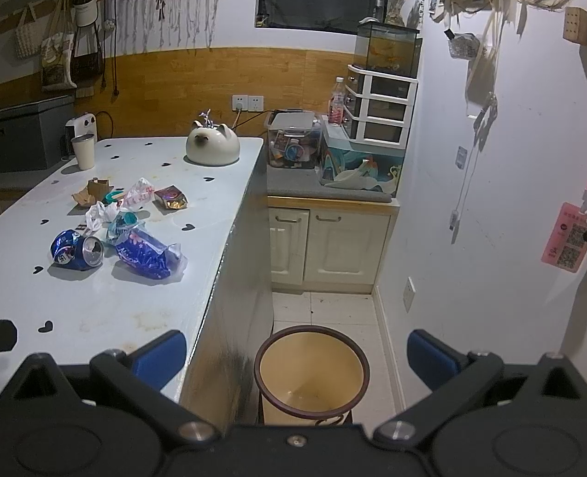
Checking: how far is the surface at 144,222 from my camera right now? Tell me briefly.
0.68 m.

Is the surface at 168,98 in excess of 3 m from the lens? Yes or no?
No

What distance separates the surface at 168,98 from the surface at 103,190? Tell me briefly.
I get 1.17 m.

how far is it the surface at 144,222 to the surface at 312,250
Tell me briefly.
Around 0.91 m.

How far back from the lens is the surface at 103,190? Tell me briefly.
Its depth is about 0.74 m.

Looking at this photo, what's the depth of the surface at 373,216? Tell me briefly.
Somewhere near 1.40 m.

